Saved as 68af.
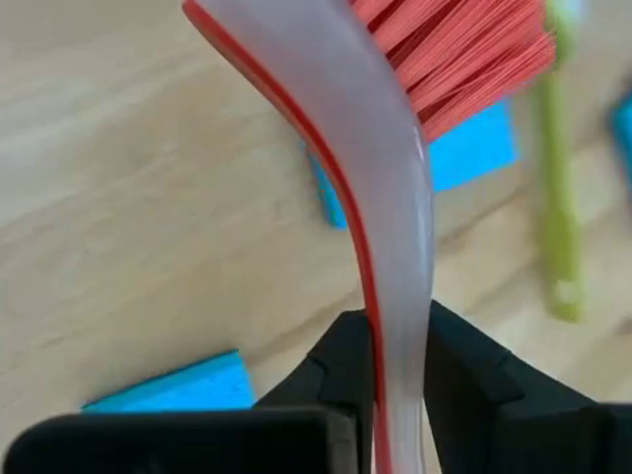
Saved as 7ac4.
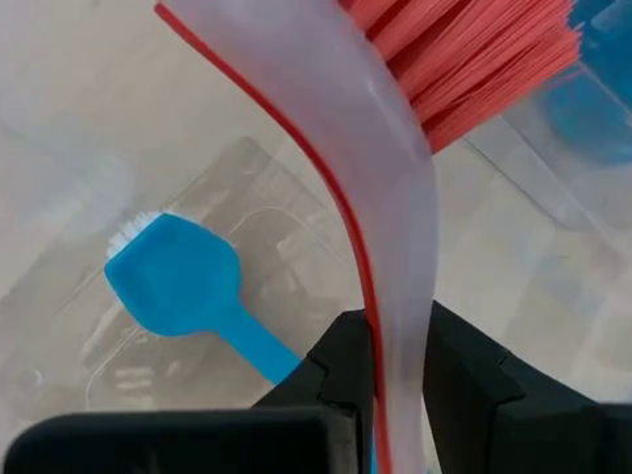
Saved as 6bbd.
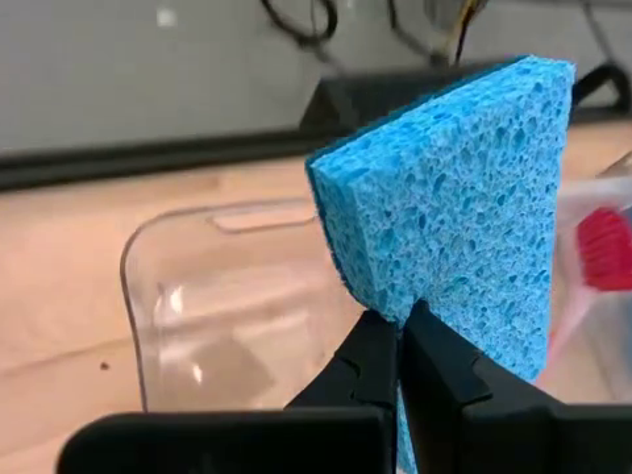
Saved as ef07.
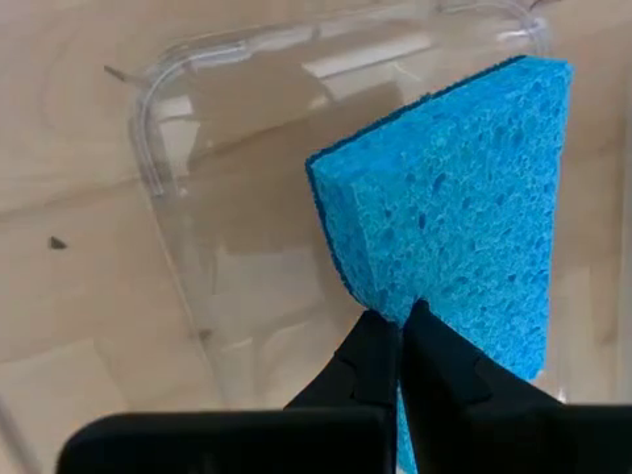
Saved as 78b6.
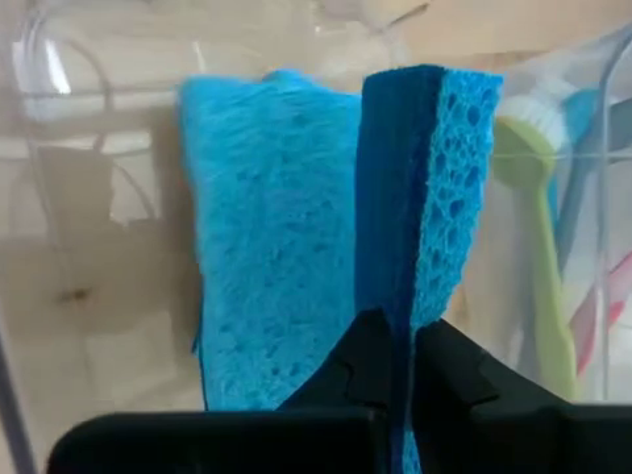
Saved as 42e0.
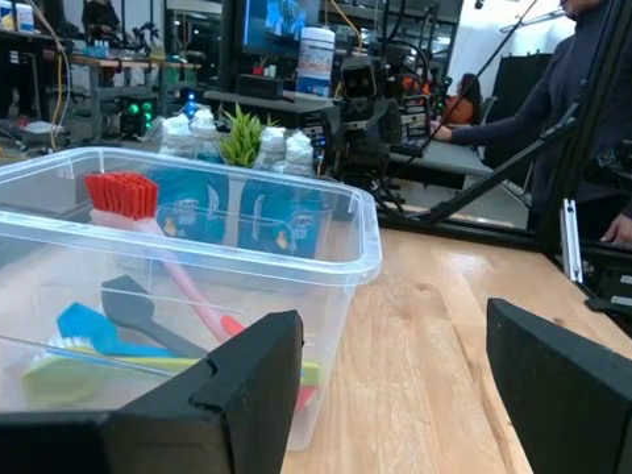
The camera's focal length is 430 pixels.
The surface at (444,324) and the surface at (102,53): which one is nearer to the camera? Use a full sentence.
Looking at the surface at (444,324) and the surface at (102,53), what sits nearer the lens is the surface at (444,324).
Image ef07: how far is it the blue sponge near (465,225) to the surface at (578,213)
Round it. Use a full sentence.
The vector from the blue sponge near (465,225) to the surface at (578,213) has a length of 4 inches.
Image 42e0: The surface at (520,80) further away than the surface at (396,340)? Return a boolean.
true
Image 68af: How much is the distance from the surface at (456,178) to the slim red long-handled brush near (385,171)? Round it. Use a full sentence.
From the surface at (456,178) to the slim red long-handled brush near (385,171) it is 5 inches.
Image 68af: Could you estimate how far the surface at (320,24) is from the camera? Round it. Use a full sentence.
The surface at (320,24) has a depth from the camera of 3 inches.
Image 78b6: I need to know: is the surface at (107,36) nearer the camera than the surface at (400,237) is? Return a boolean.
false
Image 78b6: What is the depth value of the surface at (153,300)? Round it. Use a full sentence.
The camera sees the surface at (153,300) at a depth of 6 inches.
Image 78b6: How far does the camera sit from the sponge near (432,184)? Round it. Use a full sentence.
In camera coordinates, the sponge near (432,184) has a depth of 3 inches.
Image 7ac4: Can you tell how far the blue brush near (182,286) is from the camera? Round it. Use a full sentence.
The distance from the camera to the blue brush near (182,286) is 6 inches.
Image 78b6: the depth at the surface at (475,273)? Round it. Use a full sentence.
Along the camera's viewing axis, the surface at (475,273) is 9 inches out.
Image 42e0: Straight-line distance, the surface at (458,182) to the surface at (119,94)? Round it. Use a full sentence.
In the real scene, the surface at (458,182) and the surface at (119,94) are separated by 177 inches, point to point.
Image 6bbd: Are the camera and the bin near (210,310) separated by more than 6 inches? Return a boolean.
true
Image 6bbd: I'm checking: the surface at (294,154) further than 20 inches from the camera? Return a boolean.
false
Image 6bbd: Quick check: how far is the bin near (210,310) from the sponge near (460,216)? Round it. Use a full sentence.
The bin near (210,310) and the sponge near (460,216) sit about 10 inches from each other.
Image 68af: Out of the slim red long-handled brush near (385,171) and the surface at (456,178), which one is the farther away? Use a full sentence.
Of the slim red long-handled brush near (385,171) and the surface at (456,178), the one with the larger depth is the surface at (456,178).
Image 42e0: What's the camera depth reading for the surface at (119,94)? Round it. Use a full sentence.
The camera is separated from the surface at (119,94) by 183 inches.
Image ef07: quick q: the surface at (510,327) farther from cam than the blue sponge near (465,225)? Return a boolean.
true
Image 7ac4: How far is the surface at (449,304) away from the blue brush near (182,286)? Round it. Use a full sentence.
The direct distance between the surface at (449,304) and the blue brush near (182,286) works out to 5 inches.
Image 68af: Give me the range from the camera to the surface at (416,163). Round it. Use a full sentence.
The depth at the surface at (416,163) is 4 inches.
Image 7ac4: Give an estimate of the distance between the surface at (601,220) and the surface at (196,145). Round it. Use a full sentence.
The vector from the surface at (601,220) to the surface at (196,145) has a length of 8 inches.
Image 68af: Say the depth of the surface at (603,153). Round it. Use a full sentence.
Relative to the camera, the surface at (603,153) sits at a depth of 10 inches.
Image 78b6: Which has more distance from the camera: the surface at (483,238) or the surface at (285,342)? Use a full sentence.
Looking at the surface at (285,342) and the surface at (483,238), the one further back is the surface at (483,238).
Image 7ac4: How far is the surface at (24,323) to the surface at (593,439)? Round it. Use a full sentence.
A string stretched from the surface at (24,323) to the surface at (593,439) would measure 7 inches.
